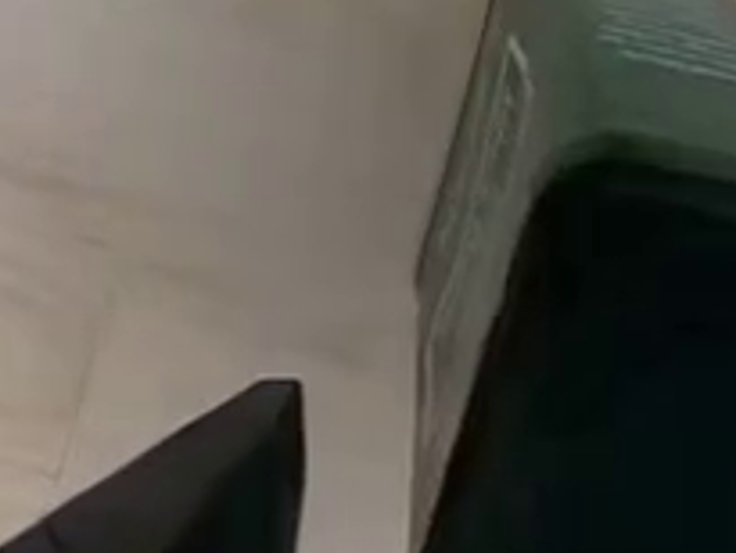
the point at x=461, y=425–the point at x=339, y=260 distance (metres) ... 0.085
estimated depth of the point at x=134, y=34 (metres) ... 0.160
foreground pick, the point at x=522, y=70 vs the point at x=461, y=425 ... point at x=461, y=425
